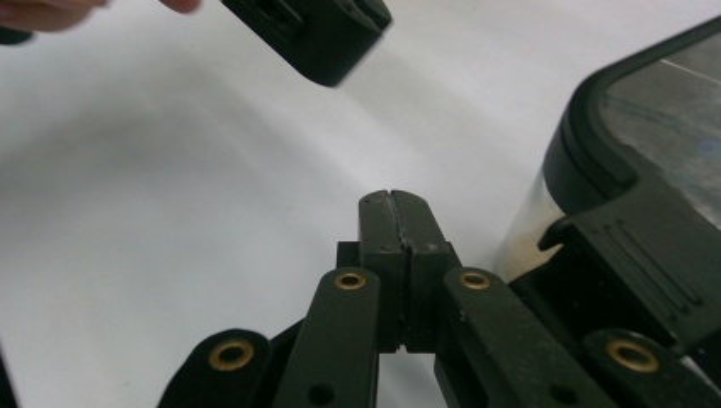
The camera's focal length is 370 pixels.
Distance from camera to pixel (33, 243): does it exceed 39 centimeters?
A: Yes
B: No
B

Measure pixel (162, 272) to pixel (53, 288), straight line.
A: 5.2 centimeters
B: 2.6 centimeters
A

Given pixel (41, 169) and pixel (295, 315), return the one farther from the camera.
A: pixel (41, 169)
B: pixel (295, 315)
A

